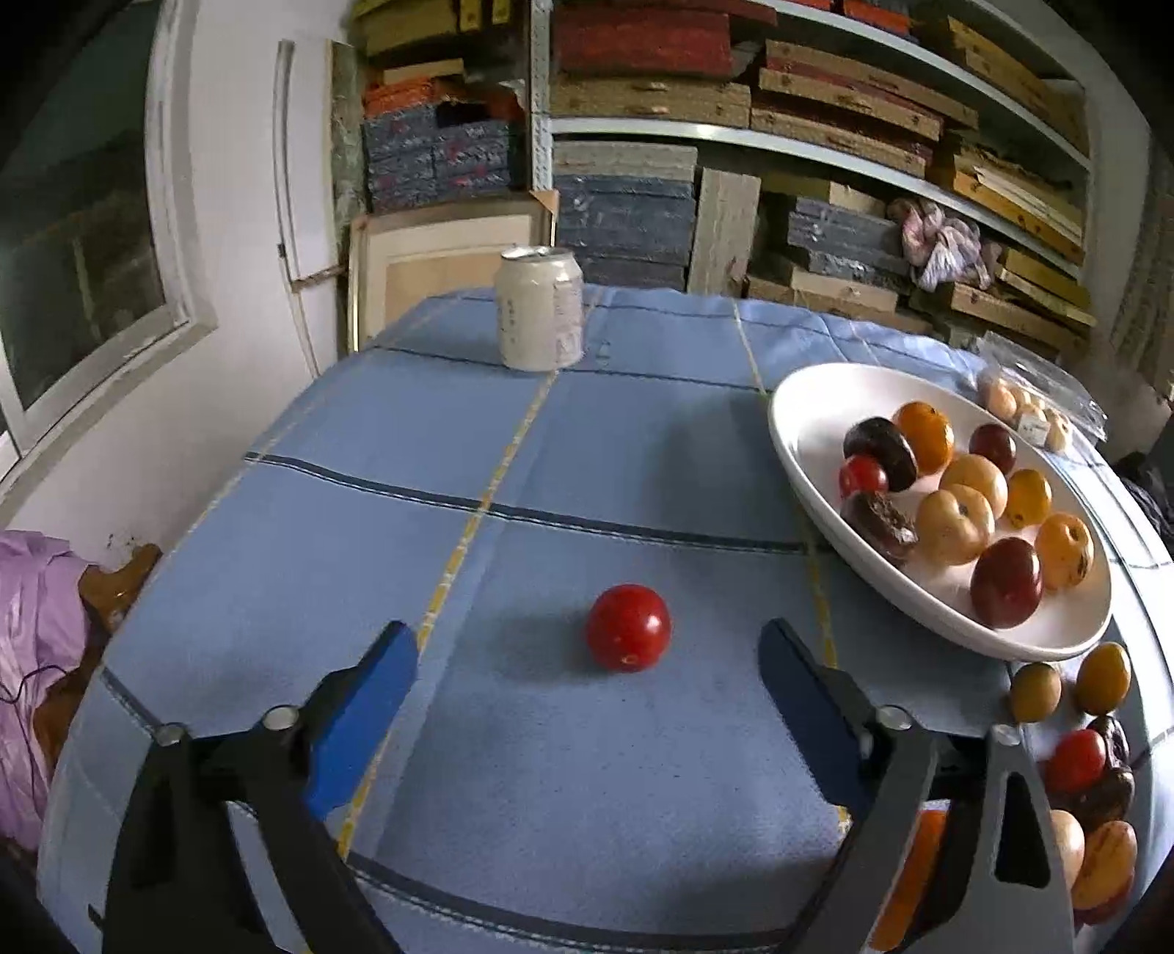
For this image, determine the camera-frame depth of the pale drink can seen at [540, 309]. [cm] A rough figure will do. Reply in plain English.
From the viewpoint of this photo, the pale drink can seen at [540, 309] is 29 cm away.
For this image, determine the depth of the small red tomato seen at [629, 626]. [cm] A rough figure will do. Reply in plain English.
From the viewpoint of this photo, the small red tomato seen at [629, 626] is 14 cm away.
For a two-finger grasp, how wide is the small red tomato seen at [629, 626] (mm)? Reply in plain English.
In reality, the small red tomato seen at [629, 626] is 29 mm wide.
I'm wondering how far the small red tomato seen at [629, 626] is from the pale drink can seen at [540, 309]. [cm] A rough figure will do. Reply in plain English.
The 3D distance between the pale drink can seen at [540, 309] and the small red tomato seen at [629, 626] comes to 23 cm.
